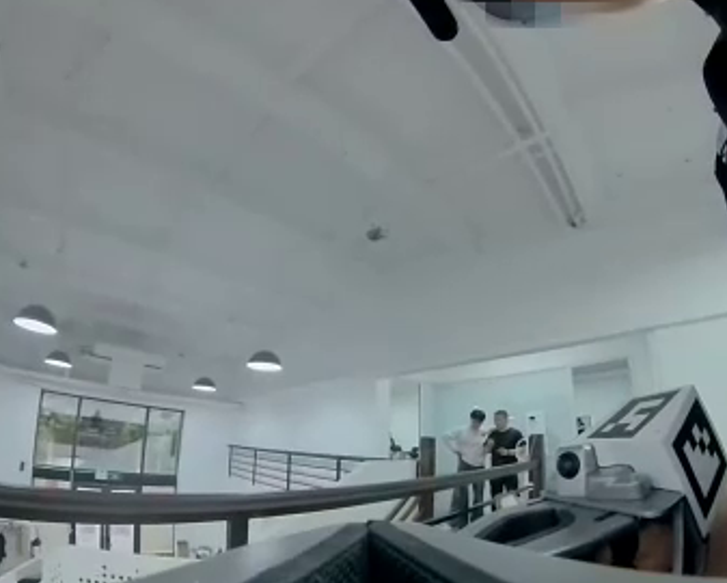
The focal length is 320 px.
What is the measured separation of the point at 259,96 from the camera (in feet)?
7.71

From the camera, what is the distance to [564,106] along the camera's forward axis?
6.911 feet

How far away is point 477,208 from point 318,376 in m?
3.51

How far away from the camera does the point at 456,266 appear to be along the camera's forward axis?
4.13 metres

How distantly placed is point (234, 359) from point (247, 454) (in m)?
2.06

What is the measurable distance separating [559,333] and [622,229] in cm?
128.7

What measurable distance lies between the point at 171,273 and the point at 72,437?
4.41 m

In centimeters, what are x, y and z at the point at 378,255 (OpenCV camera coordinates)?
(20.2, -48.1, 440.4)

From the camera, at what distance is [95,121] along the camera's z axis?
231.3 cm

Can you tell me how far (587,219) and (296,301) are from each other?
4.22m

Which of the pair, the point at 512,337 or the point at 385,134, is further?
the point at 512,337

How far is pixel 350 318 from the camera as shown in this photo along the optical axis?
5.07 m

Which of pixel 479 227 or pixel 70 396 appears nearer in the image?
pixel 479 227

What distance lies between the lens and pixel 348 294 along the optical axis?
17.086 feet

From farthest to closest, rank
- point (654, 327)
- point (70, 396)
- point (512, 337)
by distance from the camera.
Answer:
point (70, 396) > point (512, 337) > point (654, 327)

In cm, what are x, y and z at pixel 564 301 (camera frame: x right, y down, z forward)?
(210.0, 4.1, 313.7)

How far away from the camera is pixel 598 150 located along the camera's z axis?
2443mm

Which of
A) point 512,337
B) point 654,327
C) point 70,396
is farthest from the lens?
point 70,396

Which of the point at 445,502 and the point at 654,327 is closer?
the point at 654,327

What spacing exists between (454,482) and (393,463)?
201.6 cm

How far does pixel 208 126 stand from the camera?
2575 mm

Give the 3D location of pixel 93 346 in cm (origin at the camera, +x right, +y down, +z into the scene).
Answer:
(-497.6, 81.9, 491.9)

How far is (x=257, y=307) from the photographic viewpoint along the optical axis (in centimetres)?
546.3
